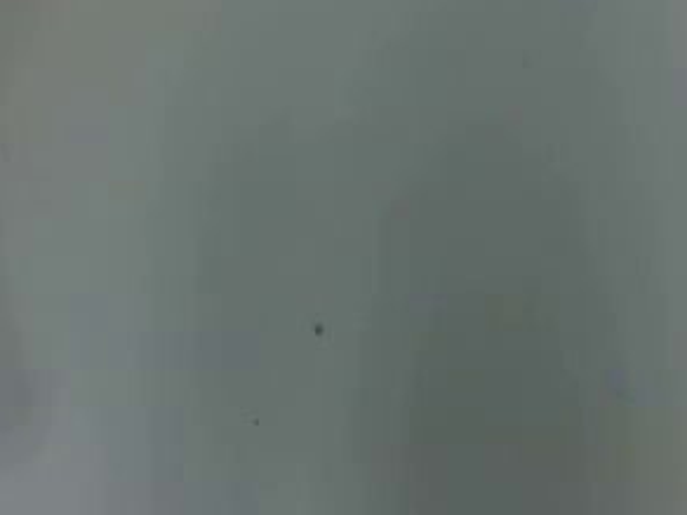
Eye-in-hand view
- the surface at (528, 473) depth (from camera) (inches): 13
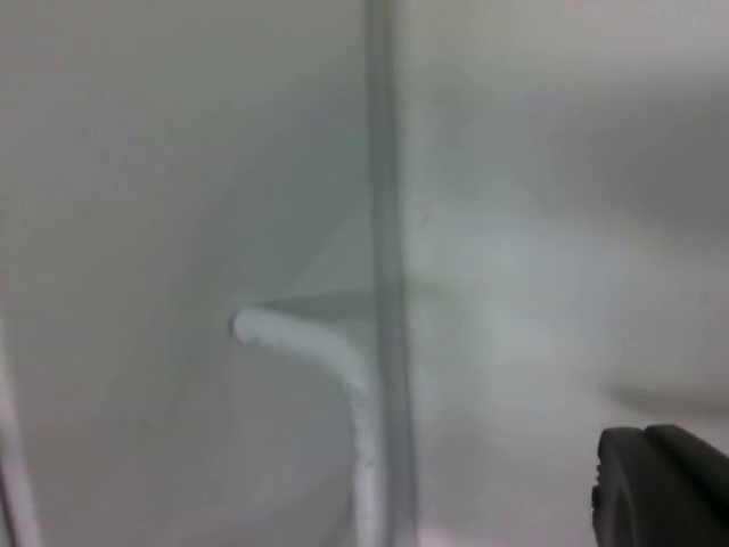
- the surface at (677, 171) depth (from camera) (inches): 5
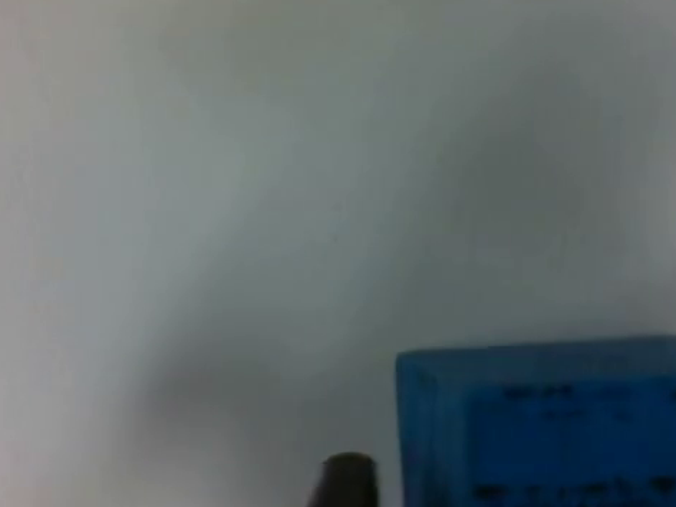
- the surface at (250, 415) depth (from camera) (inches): 6
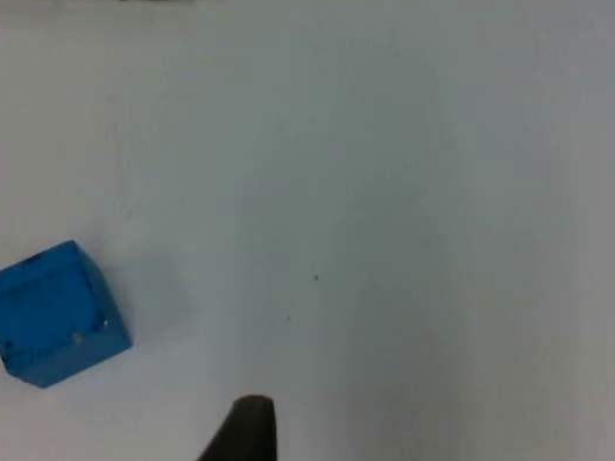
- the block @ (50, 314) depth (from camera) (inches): 13
